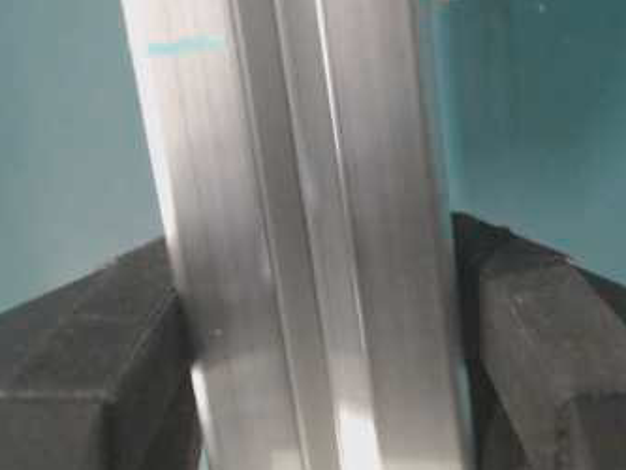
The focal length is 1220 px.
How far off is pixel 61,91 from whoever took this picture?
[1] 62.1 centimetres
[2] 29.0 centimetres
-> 2
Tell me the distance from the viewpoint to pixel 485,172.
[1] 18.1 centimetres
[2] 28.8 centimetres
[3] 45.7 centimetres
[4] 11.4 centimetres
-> 2
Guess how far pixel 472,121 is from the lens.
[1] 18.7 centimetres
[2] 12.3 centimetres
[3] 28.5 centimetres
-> 3
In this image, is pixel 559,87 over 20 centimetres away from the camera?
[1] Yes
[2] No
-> 1
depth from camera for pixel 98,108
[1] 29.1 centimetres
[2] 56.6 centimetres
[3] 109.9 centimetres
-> 1
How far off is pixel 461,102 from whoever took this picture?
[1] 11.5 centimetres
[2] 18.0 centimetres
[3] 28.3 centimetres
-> 3
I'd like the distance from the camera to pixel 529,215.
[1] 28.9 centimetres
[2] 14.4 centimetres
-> 1
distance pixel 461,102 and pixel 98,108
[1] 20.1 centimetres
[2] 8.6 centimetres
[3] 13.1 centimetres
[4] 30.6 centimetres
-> 2
